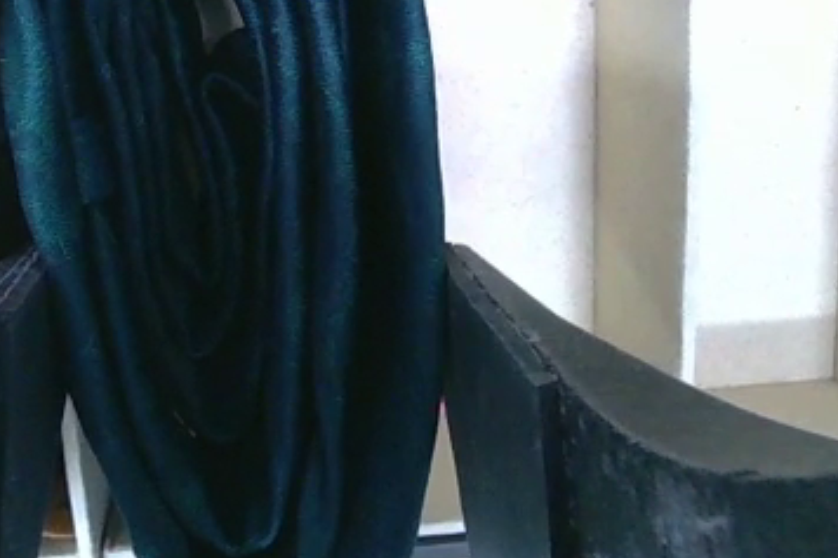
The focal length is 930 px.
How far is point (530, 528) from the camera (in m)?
0.086
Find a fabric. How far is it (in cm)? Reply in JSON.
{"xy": [217, 67], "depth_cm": 16.8}
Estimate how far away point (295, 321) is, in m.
0.139
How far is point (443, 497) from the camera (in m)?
0.186
